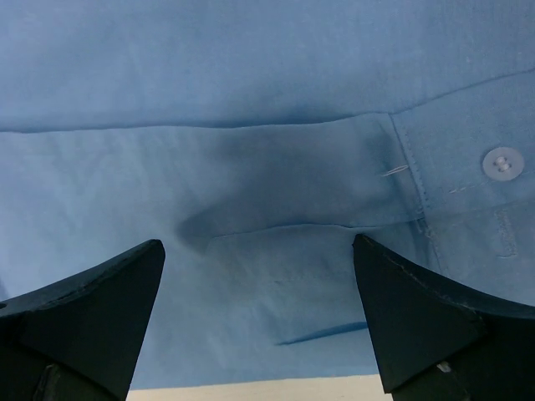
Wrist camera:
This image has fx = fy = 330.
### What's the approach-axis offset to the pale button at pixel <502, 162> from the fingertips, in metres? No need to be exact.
Still 0.02 metres.

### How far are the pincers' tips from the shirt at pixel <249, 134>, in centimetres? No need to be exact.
Estimated at 5 centimetres.

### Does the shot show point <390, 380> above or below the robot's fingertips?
In the shot, point <390, 380> is below the robot's fingertips.

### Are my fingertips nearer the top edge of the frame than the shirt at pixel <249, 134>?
No.

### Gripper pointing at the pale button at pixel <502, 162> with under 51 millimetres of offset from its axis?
No.

